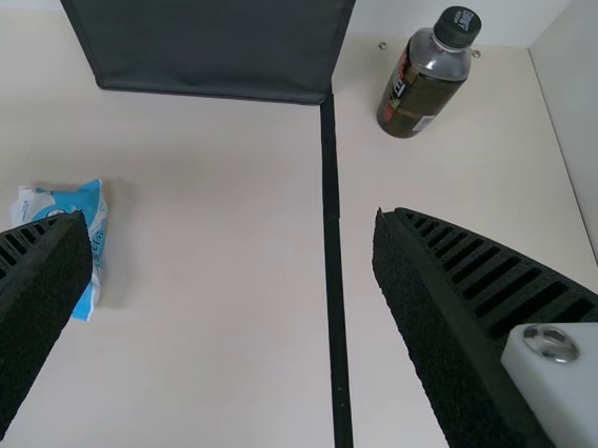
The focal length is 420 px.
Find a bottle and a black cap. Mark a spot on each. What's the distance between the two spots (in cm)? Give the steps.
Bottle: at (431, 72), depth ≈ 42.8 cm
Black cap: at (458, 24), depth ≈ 39.6 cm
Gap across the image ≈ 3.9 cm
Depth gap = 42.8 - 39.6 = 3.2 cm
Straight-line distance = √(gap across the image² + depth gap²) = √(3.9² + 3.2²) = 5.0 cm
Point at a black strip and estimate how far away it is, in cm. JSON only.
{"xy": [330, 166], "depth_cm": 50.4}
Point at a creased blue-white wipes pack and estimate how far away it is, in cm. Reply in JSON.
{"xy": [37, 203], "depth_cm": 40.1}
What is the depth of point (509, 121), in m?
0.55
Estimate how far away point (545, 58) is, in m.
0.58
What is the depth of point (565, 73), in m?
0.54
